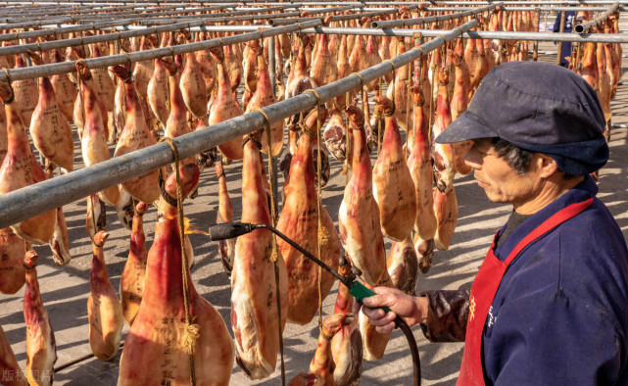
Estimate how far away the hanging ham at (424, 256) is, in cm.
460.9
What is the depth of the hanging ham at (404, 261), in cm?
385.7
